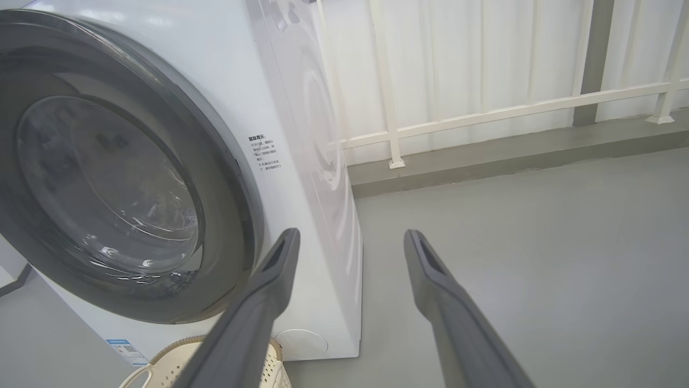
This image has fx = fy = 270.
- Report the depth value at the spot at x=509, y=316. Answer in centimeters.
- Estimated at 59.1 centimeters.
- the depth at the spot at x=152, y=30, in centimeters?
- The depth is 28.4 centimeters.
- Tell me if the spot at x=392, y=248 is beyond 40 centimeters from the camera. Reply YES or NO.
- YES
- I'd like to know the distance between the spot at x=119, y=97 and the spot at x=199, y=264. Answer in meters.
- My estimate is 0.255 meters.
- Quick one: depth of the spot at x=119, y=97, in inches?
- Estimated at 11.9 inches.
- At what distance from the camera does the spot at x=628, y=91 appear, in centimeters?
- I'd say 104.3 centimeters.
